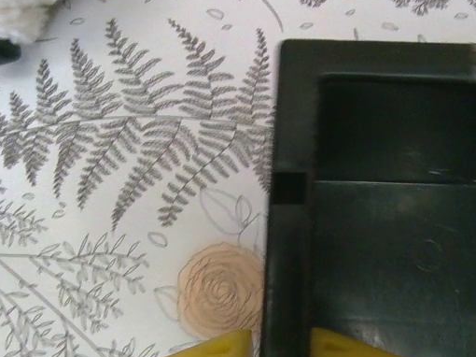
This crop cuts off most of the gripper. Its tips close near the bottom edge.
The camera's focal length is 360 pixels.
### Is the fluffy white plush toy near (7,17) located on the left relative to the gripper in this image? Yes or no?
yes

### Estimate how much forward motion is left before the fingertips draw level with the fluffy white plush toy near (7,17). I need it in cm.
around 10 cm

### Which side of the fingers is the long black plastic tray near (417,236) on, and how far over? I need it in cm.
right: 5 cm

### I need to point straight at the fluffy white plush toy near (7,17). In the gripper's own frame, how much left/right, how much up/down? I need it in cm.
left: 11 cm / up: 8 cm

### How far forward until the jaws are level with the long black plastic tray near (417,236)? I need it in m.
around 0.05 m

